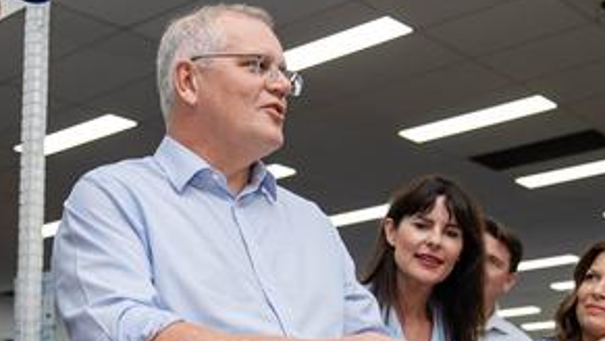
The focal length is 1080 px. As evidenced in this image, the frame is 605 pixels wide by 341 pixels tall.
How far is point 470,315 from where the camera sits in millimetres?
3060

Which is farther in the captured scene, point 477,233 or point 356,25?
point 356,25

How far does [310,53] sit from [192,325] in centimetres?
538

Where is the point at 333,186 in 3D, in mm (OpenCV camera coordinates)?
(286, 147, 10048)

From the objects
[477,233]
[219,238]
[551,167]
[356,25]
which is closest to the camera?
[219,238]

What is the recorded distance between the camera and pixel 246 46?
2.03 m

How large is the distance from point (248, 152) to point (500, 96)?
591 cm

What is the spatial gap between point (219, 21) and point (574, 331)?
5.01 ft

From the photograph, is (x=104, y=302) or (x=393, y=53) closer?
(x=104, y=302)

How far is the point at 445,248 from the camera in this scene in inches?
116

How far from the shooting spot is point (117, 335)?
1.56 metres

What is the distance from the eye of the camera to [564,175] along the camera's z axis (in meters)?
9.91

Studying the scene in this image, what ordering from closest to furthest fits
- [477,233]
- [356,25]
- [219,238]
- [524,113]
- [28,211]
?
[219,238]
[28,211]
[477,233]
[356,25]
[524,113]

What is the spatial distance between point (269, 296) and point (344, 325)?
25cm

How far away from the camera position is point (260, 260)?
1.96 metres

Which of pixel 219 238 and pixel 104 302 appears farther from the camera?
pixel 219 238

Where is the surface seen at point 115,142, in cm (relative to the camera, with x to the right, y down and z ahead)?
(-148, -22, 845)

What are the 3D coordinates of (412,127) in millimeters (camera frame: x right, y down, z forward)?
(844, -325, 8380)

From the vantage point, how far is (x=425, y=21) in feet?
21.0

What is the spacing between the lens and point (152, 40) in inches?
256

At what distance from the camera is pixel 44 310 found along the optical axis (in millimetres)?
2784

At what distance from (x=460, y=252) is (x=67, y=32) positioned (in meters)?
3.89

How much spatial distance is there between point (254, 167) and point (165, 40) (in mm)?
308
